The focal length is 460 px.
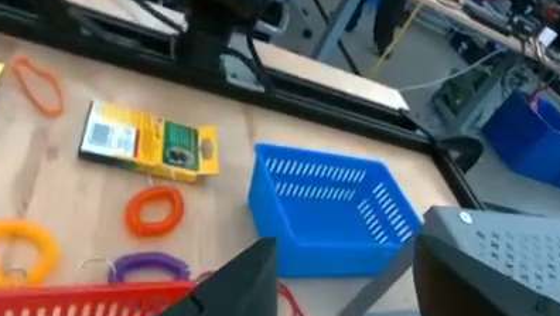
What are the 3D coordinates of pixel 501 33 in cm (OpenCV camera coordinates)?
(116.3, -65.2, 236.4)

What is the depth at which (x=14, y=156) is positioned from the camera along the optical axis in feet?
1.165

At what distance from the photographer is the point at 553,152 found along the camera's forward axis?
9.809 feet

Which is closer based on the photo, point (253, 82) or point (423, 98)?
point (253, 82)

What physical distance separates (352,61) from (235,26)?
2768mm

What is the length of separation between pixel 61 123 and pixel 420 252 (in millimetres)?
378

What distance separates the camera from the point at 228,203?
1.369ft

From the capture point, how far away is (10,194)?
0.328 meters

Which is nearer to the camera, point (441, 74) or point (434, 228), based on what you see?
point (434, 228)

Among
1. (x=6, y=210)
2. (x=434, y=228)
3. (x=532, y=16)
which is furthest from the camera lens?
(x=532, y=16)

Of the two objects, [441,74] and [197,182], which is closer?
[197,182]

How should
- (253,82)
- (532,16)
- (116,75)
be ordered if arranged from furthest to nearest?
1. (532,16)
2. (253,82)
3. (116,75)

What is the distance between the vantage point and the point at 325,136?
0.584 meters

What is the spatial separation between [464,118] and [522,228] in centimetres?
296.0

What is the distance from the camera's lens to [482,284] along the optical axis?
0.075 m

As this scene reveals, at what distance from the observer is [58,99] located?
423mm

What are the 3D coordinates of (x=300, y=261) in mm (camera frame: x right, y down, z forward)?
(16, 81, 357)

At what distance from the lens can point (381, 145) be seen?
0.632m

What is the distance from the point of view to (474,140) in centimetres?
68.2

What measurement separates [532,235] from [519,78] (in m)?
3.363

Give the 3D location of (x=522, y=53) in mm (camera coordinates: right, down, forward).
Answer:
(1298, -559, 2397)

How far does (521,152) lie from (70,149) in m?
3.192

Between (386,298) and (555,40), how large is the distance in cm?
302.1
